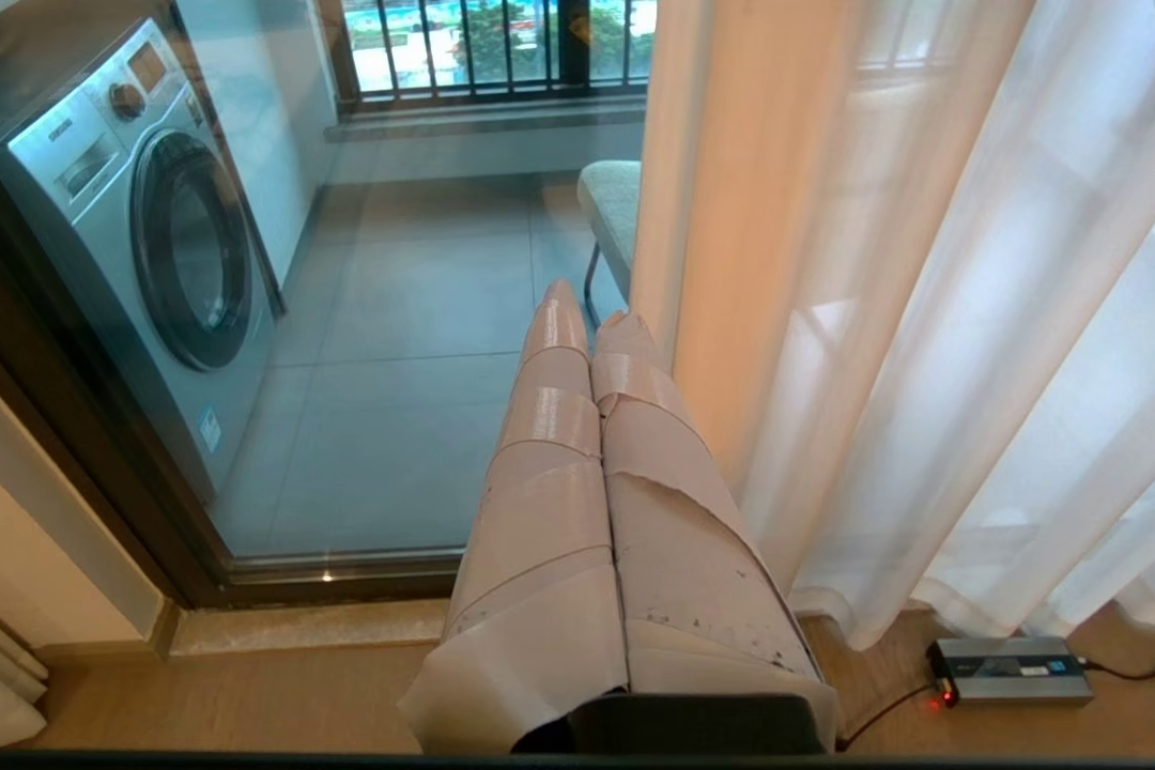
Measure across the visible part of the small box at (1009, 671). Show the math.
Real span ~ 10.3 cm
Opposite edges: (1008, 638), (1010, 701)
Span in the image = sqrt((1010 - 1008)**2 + (701 - 638)**2) = 63 px
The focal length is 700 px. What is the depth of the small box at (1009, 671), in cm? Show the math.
Depth = focal length * real span / span in the image = 700 * 10.3 / 63 = 114.4 cm
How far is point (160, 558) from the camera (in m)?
1.206
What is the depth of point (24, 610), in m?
1.157
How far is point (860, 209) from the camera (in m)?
0.613
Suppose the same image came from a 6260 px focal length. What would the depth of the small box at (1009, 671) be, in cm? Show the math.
Depth = focal length * real span / span in the image = 6260 * 10.3 / 63 = 1023.5 cm
